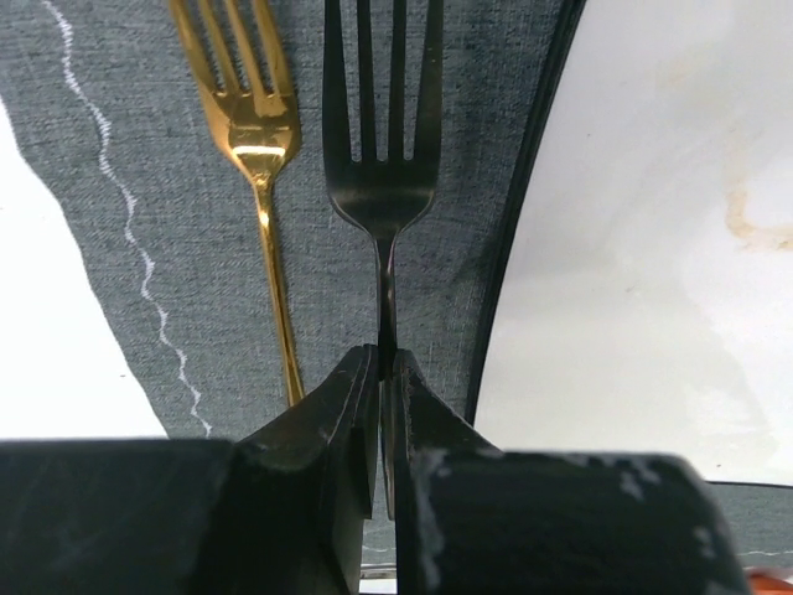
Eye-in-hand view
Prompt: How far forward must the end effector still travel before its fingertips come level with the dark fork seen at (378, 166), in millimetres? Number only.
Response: 12

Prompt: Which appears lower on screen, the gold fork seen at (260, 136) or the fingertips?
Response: The fingertips.

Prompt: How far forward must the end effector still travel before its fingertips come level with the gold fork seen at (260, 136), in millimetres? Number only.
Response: 32

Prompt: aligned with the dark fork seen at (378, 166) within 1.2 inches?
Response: Nope.

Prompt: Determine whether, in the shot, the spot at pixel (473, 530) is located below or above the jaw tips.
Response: Below.

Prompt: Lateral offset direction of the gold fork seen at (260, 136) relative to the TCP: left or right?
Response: left

